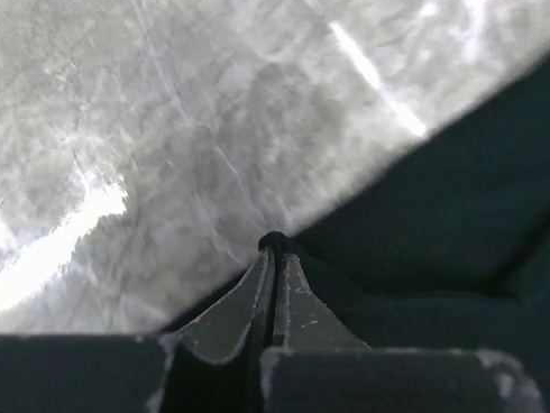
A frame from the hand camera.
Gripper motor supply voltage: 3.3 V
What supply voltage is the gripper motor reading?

The gripper motor supply voltage is 3.3 V.

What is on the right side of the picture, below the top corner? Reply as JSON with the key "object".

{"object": "dark cloth"}

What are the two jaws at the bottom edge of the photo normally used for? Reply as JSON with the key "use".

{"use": "gripping and holding objects"}

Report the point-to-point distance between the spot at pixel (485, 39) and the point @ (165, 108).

About 13.9 centimeters

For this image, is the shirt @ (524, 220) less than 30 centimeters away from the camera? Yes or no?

Yes

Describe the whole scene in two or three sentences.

A gripper reaches in from the bottom edge, with its tips close together at a fold of dark cloth. The cloth covers the right and lower right of the view. The rest is a shiny grey surface with scuffs, scratches and bright reflections.

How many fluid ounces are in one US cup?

8 fluid ounces

